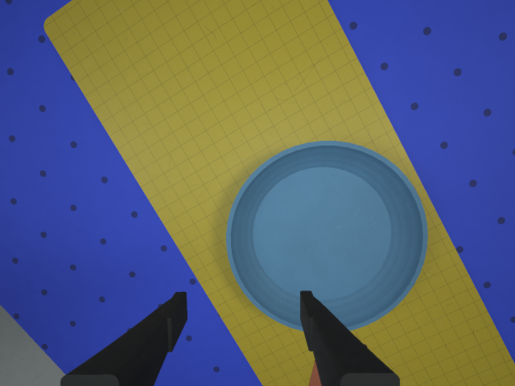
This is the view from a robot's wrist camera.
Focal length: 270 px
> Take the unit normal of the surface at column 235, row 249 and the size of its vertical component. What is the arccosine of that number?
51°
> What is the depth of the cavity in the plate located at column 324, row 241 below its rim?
21 millimeters
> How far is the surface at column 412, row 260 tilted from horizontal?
51°
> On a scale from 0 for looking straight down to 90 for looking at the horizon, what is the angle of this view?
8°
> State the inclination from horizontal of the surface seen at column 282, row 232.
0°
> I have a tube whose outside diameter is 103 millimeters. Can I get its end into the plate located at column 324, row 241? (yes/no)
yes
